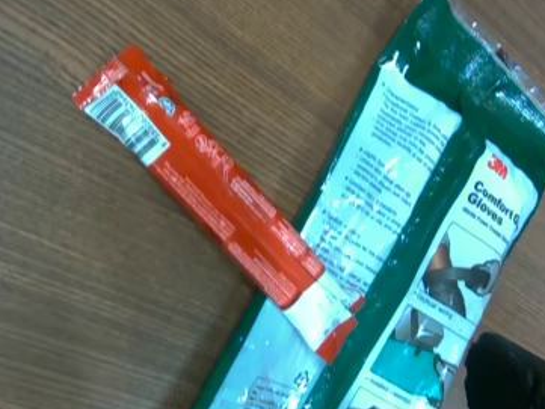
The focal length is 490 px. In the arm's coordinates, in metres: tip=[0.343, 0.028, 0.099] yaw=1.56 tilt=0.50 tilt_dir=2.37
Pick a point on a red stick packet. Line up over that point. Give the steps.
Red stick packet: pixel (127, 98)
Going straight down, the gripper lands at: (116, 245)
Error right in the picture ≈ 0.004 m
Error up in the picture ≈ 0.059 m
Picture right, in the arm's axes = (cos(yaw), sin(yaw)) = (cos(1.56), sin(1.56)) = (0.011, 1.000)
Picture up, in the arm's axes = (-sin(yaw), cos(yaw)) = (-1.000, 0.011)
Move = error right × picture right + error up × picture up = 0.004 × (0.011, 1.000) + 0.059 × (-1.000, 0.011) = (-0.059, 0.005) m
Target = tip + move = (0.343, 0.028) + (-0.059, 0.005) = (0.284, 0.033) m
Length of the move = √((-0.059)² + 0.005²) = 0.059 m
Lined up to begin with (within 0.02 m)? 0.059 ≥ 0.02, so no
